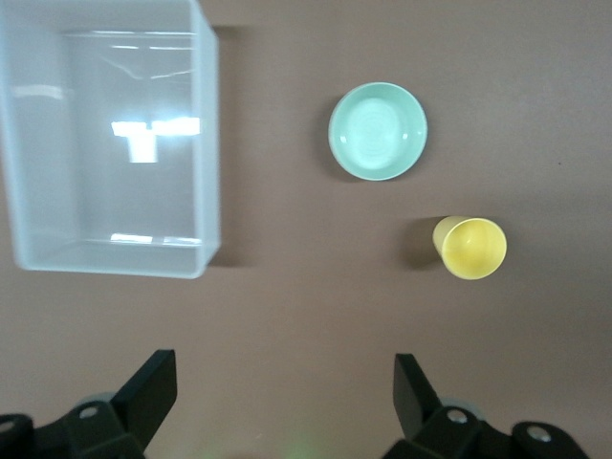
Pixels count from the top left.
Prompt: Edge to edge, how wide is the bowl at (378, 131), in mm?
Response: It measures about 125 mm.

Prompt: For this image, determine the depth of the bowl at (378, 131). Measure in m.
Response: 0.501 m.

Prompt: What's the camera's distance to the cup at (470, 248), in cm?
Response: Somewhere near 49.1 cm.

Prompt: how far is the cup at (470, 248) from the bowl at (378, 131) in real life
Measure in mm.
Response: Estimated: 199 mm.

